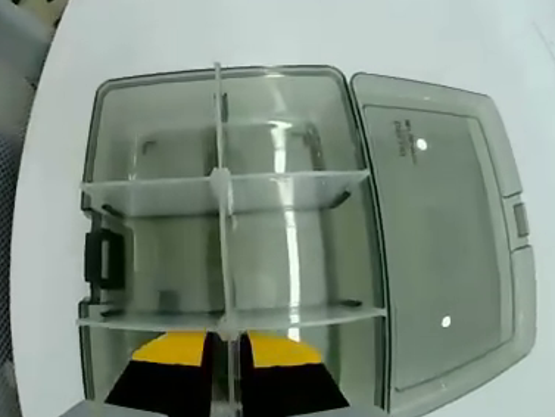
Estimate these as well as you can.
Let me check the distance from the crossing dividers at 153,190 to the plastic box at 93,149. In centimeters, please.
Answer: 3.4 centimeters
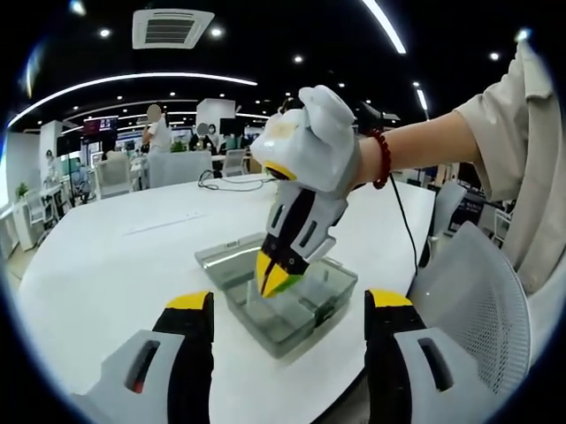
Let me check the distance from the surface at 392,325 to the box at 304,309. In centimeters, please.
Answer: 19.7 centimeters
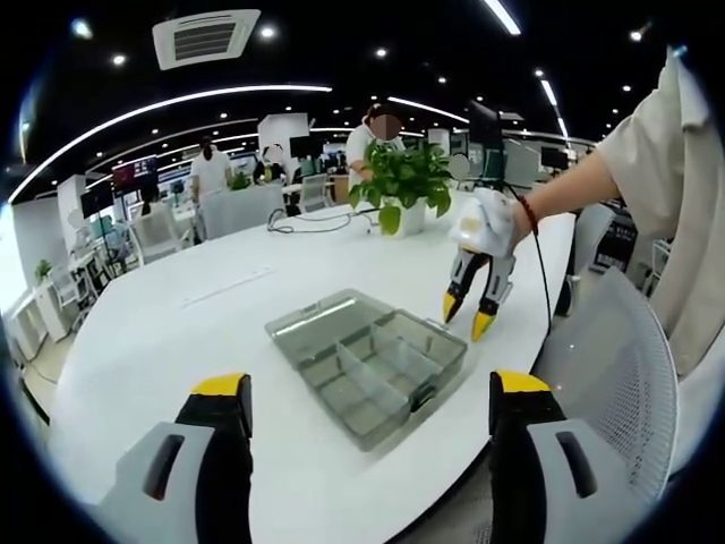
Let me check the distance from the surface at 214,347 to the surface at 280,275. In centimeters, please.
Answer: 26.0 centimeters
